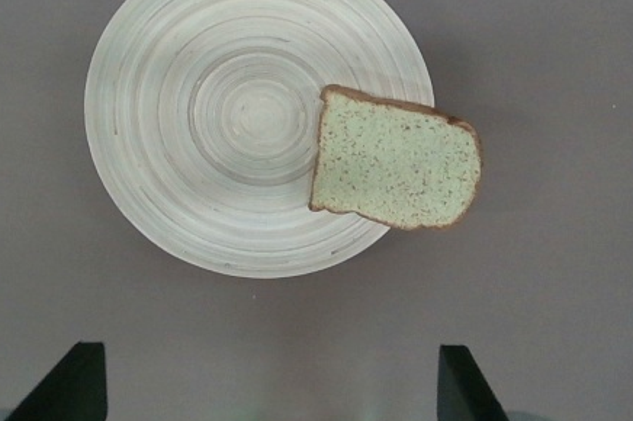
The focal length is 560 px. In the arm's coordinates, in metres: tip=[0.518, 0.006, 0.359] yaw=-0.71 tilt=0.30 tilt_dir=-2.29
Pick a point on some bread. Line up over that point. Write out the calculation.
Bread: at (398, 164)
Going straight down, the gripper lands at: (297, 62)
Gap right in the image ≈ 0.085 m
Gap up in the image ≈ -0.082 m
Image right, in the arm's axes = (cos(yaw), sin(yaw)) = (cos(-0.71), sin(-0.71)) = (0.758, -0.652)
Image up, in the arm's axes = (-sin(yaw), cos(yaw)) = (0.652, 0.758)
Move = gap right × image right + gap up × image up = 0.085 × (0.758, -0.652) + (-0.082) × (0.652, 0.758) = (0.011, -0.118) m
Target = tip + move = (0.518, 0.006) + (0.011, -0.118) = (0.529, -0.112) m
Length of the move = √(0.011² + (-0.118)²) = 0.119 m
Lined up before moving (within 0.02 m)? 0.119 ≥ 0.02, so no
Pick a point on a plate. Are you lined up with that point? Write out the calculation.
Plate: at (214, 60)
Going straight down, the gripper lands at: (297, 62)
Gap right in the image ≈ -0.074 m
Gap up in the image ≈ 0.003 m
Image right, in the arm's axes = (cos(yaw), sin(yaw)) = (cos(-0.71), sin(-0.71)) = (0.758, -0.652)
Image up, in the arm's axes = (-sin(yaw), cos(yaw)) = (0.652, 0.758)
Move = gap right × image right + gap up × image up = -0.074 × (0.758, -0.652) + 0.003 × (0.652, 0.758) = (-0.054, 0.051) m
Target = tip + move = (0.518, 0.006) + (-0.054, 0.051) = (0.464, 0.057) m
Length of the move = √((-0.054)² + 0.051²) = 0.074 m
Lined up (within 0.02 m)? 0.074 ≥ 0.02, so no
